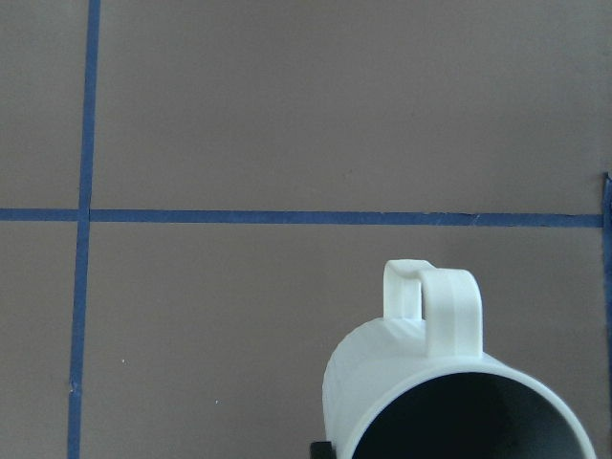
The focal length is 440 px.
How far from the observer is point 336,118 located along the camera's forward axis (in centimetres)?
35.0

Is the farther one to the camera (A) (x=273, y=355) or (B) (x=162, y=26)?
(B) (x=162, y=26)

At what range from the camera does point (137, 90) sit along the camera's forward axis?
0.360m

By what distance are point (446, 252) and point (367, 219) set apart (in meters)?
0.064

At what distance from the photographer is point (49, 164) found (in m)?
0.359

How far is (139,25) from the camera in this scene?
14.34 inches

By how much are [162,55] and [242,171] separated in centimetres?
11.7

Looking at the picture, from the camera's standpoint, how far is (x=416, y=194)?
34.2 centimetres

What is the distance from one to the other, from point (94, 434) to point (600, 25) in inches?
19.86

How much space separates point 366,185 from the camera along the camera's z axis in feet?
1.131

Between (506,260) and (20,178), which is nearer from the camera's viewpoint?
(506,260)

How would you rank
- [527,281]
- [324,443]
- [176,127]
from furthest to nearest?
1. [176,127]
2. [527,281]
3. [324,443]

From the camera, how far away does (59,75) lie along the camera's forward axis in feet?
1.196

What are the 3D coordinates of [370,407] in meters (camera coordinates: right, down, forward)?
(0.020, 0.056, 0.141)

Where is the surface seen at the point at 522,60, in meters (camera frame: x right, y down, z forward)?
(0.168, -0.133, 0.345)

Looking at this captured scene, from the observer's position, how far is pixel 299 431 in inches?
13.15

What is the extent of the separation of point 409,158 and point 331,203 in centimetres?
7.0

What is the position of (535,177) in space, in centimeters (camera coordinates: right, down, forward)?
(17.4, -4.2, 33.8)

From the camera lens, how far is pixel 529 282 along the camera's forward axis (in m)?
0.333

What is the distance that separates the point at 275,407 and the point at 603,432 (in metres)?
0.241

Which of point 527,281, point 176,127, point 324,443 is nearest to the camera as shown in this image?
point 324,443

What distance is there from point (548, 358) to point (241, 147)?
28.1 centimetres

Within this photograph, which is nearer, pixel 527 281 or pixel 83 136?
pixel 527 281
